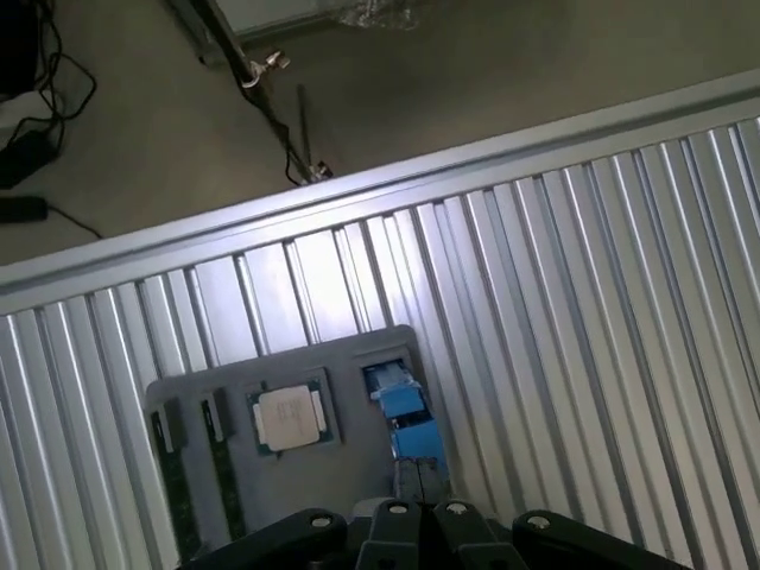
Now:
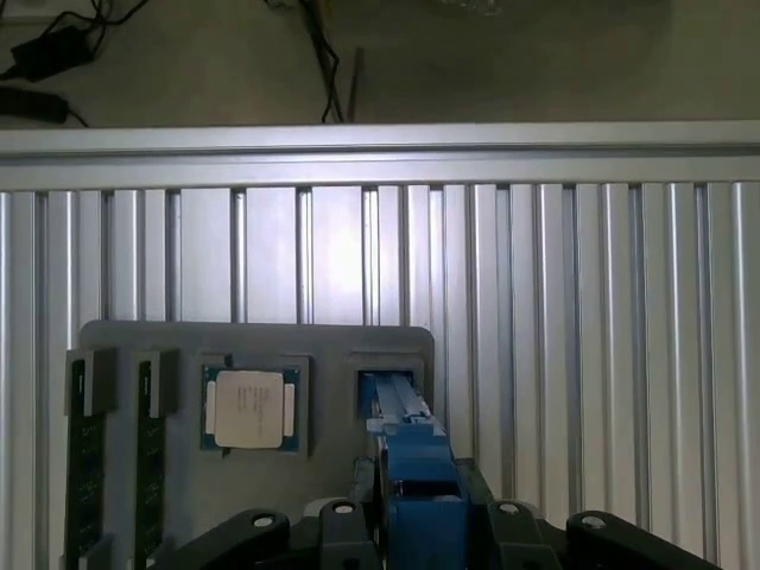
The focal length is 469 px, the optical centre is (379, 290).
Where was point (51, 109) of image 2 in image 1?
[31, 210]
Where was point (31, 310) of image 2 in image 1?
[103, 386]
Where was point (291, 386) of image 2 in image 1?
[316, 392]
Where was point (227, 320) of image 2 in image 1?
[254, 355]
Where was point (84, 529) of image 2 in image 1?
[189, 538]
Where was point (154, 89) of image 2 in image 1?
[122, 168]
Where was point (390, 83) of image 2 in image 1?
[334, 110]
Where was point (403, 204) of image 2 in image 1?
[366, 234]
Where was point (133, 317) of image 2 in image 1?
[182, 371]
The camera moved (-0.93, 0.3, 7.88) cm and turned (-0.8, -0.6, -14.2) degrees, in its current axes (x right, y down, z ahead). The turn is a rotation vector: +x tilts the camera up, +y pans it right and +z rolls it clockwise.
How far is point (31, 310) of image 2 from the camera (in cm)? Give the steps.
Match in image 1: (103, 386)
Lens distortion: small
With the camera's turn undone = (103, 386) rotated by (0.8, 0.6, 14.2) degrees = (96, 309)
Shift in x = 96 - 31 = 65 px
Pixels from centre = 96 - 379 = -283 px
Depth = (focal length · move right - pixels from centre · move ahead) / shift = (469 · (-0.93) - (-283) · 7.88) / 65 = (-436.17 - (-2230.04)) / 65 = 1793.87 / 65 = 27.6 cm
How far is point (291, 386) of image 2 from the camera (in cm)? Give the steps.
Match in image 1: (316, 392)
Lens distortion: small
With the camera's turn undone = (316, 392) rotated by (0.8, 0.6, 14.2) degrees = (299, 367)
Shift in y = 367 - 386 = -19 px
Pixels from centre = 367 - 290 = 77 px
Depth = (focal length · move down - pixels from centre · move ahead) / shift = (469 · 0.3 - 77 · 7.88) / (-19) = (140.7 - 606.76) / (-19) = -466.06 / (-19) = 24.5 cm
